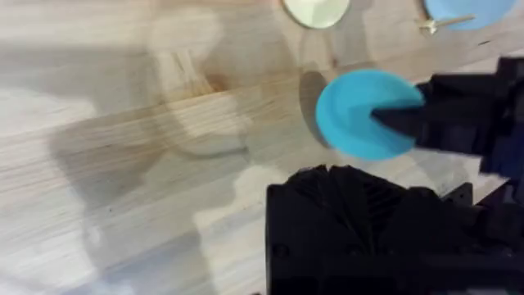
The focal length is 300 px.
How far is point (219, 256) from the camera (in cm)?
34.6
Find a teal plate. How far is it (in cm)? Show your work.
Pixel: (360, 111)
Edges: (358, 157), (377, 70)
Size in pixels = √((377 − 358)² + (157 − 70)²) = 89 px
True size ≈ 9.6 cm
Distance = focal length × true size ÷ size in pixels = 300 × 9.6 ÷ 89 = 32.4 cm
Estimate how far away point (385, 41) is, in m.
0.437
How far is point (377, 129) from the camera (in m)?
0.319
